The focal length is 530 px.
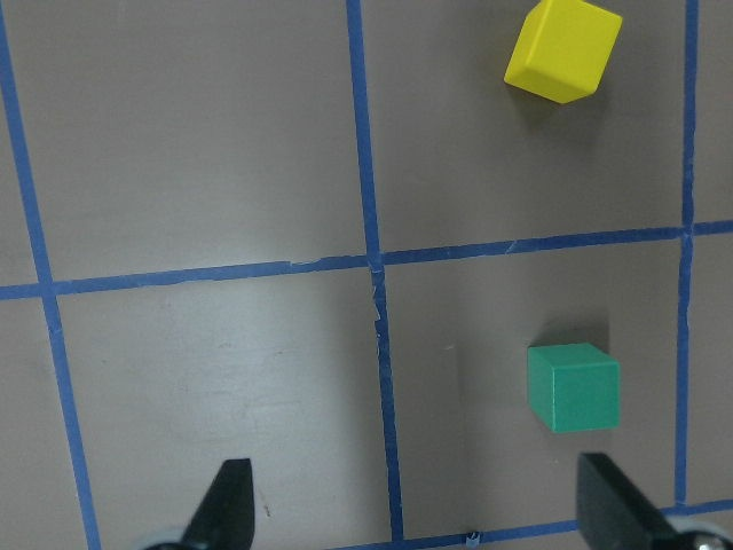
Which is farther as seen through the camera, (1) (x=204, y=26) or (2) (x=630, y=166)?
(2) (x=630, y=166)

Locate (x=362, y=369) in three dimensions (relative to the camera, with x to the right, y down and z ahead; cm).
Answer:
(-0.5, 7.1, 40.8)

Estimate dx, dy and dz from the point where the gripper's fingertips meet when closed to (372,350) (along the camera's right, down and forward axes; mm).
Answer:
(-10, -2, 246)

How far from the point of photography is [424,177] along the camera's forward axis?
0.387 metres

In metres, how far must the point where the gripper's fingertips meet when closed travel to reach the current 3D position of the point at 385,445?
0.270

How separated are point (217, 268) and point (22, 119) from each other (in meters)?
0.164

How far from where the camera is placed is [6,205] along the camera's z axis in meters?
0.371

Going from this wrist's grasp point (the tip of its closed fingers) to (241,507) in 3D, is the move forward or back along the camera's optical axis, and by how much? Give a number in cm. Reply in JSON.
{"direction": "back", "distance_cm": 2.8}

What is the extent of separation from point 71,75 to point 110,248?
11.9 cm

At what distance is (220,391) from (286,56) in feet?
0.814

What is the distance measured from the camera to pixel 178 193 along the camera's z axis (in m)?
0.377

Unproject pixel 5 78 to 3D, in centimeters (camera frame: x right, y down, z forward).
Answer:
(-24.6, -13.4, 35.7)

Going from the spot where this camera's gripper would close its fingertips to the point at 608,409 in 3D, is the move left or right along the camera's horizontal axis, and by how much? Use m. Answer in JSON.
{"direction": "right", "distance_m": 0.155}

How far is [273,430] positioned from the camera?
16.20 inches

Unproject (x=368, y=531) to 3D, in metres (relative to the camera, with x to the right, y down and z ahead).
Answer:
(-0.001, 0.206, 0.431)

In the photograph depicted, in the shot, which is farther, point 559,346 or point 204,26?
point 559,346

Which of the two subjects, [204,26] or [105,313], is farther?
[105,313]

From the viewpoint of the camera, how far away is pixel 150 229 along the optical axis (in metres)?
0.380

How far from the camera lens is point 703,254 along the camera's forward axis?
0.411 metres

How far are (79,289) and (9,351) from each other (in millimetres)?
71

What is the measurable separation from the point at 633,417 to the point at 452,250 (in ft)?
0.673

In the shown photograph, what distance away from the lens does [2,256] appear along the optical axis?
0.376 metres

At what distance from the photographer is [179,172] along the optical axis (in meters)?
0.375

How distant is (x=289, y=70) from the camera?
369 mm

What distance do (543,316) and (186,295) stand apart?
27.0 centimetres
